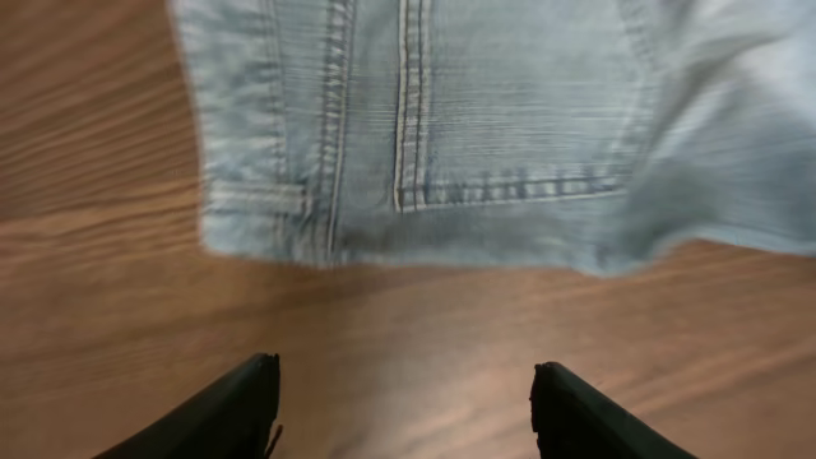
- If you push the stitched back pocket sideways from its left side, as seen from the camera, does it move toward the gripper or away from the gripper?
- Away from the gripper.
- Measuring the stitched back pocket's sideways offset from the gripper along the camera's left-to-right axis, is it negative or positive?
- Positive.
